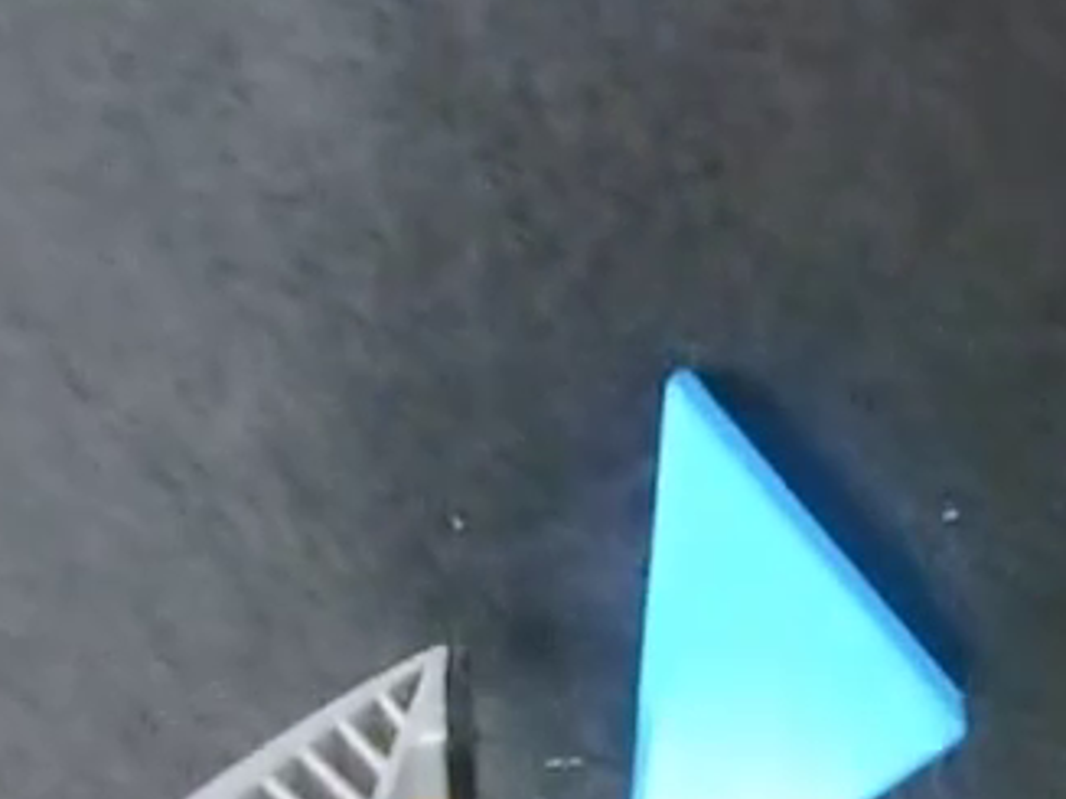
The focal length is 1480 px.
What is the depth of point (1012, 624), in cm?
11.2
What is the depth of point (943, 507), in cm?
11.1
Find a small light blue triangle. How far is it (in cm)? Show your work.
Pixel: (770, 653)
Edge pixels: (640, 662), (962, 686)
Span in pixels = sqrt((962 - 640)^2 + (686 - 662)^2) = 323 px
Actual span: about 2.4 cm
Distance = focal length * actual span / span in pixels = 1480 * 2.4 / 323 = 11.0 cm
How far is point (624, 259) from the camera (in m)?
0.112
